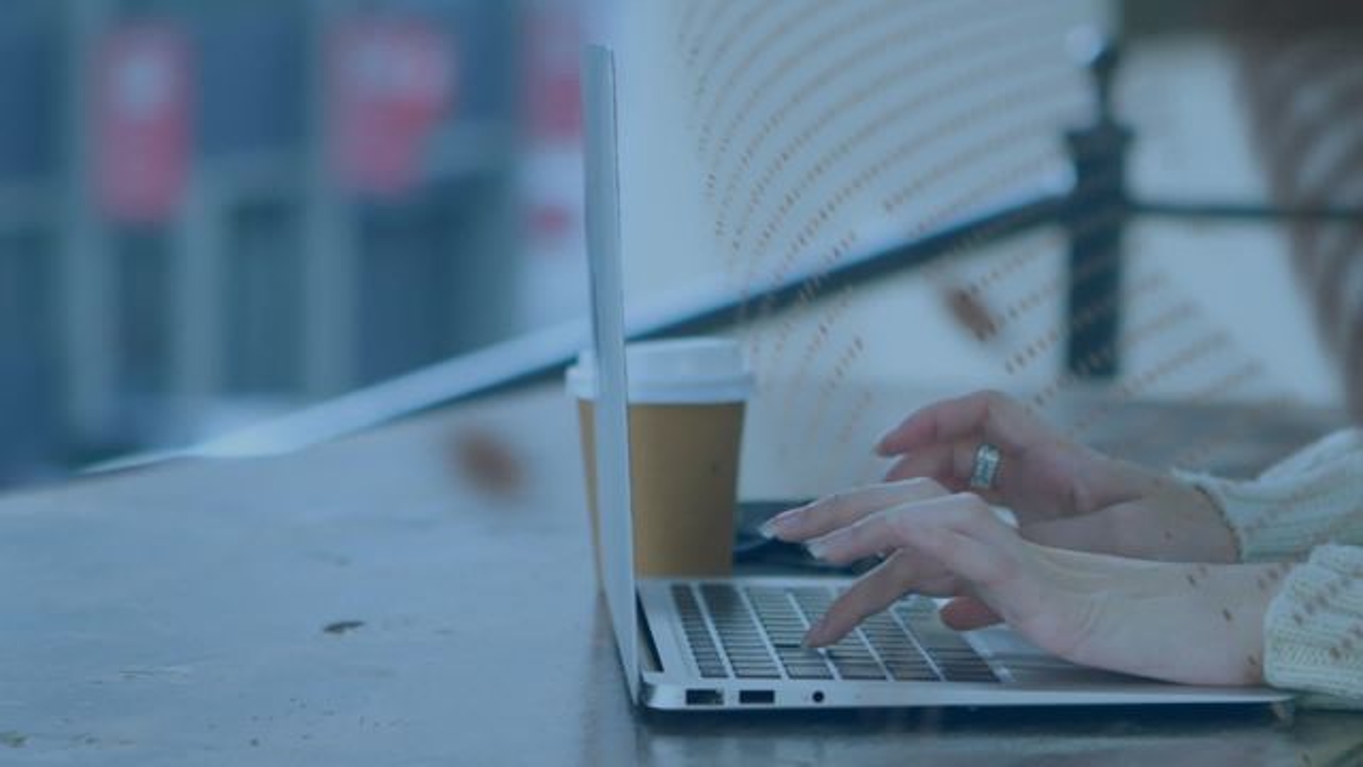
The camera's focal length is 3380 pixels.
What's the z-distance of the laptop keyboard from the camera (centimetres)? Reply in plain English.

Roughly 131 cm.

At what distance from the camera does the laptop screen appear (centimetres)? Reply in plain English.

I'd estimate 125 cm.

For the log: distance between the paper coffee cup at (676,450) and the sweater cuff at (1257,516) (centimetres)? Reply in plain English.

About 25 cm.

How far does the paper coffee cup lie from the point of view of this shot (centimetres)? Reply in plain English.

It's 144 cm away.

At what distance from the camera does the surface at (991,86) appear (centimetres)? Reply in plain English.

The camera is 147 cm from the surface at (991,86).

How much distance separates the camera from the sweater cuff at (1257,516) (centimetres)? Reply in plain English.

Its depth is about 146 cm.

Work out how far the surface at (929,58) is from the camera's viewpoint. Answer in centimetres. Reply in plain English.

It's roughly 142 cm from the lens.

